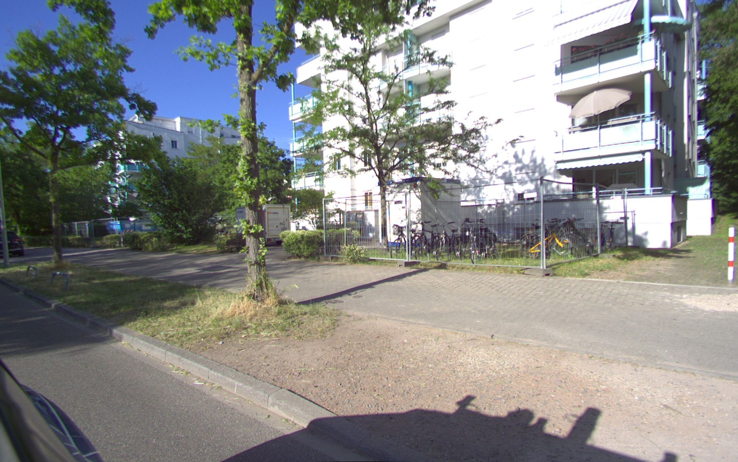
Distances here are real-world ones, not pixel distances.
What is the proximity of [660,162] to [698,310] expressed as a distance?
14.8m

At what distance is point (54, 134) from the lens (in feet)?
47.0

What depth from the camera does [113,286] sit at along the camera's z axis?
9674mm

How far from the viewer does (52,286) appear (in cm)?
1020

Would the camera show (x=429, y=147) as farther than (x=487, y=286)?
Yes

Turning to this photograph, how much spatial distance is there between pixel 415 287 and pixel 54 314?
274 inches

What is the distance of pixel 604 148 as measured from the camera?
48.5 feet

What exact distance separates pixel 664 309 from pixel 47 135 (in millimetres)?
18448

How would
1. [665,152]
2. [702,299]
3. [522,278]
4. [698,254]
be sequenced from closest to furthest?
[702,299]
[522,278]
[698,254]
[665,152]

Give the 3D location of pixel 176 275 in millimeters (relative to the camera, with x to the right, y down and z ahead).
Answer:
(-5478, 1306, 11247)

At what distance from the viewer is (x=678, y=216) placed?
45.4 ft

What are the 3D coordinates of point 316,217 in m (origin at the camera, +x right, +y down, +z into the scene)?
(-2.60, -0.67, 21.37)

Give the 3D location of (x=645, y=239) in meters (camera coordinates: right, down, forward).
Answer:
(9.95, 0.33, 13.54)

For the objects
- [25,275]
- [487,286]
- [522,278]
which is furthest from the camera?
[25,275]

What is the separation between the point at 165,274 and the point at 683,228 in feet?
62.1

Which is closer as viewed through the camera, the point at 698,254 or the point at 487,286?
the point at 487,286

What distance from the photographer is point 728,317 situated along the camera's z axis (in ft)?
15.1

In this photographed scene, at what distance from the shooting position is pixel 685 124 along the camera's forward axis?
2402 centimetres

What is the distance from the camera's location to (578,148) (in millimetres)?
15398

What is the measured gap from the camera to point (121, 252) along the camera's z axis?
73.9 ft

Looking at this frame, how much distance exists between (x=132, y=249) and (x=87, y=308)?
56.1 feet

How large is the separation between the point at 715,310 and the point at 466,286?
11.5 feet

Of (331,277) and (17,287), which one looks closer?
(331,277)
